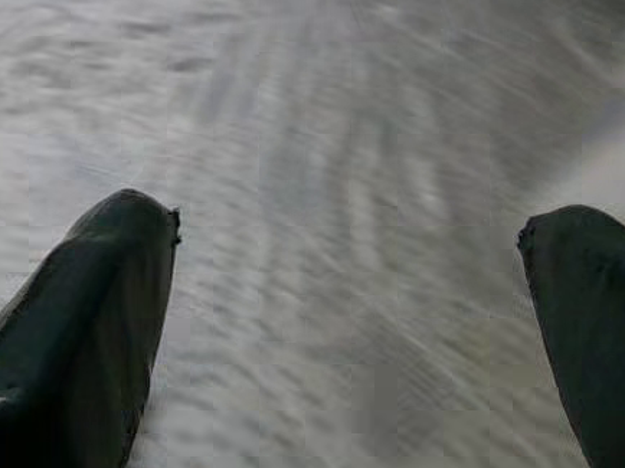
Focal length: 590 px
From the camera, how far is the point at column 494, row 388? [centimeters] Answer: ~37.4 cm
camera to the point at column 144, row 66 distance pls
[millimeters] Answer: ~576 mm
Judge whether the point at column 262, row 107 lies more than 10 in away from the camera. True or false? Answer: true
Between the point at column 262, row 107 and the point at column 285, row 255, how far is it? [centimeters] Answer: ~19.6 cm
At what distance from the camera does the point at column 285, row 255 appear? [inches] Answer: ~16.6 in
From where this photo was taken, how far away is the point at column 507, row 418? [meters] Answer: ~0.360 m
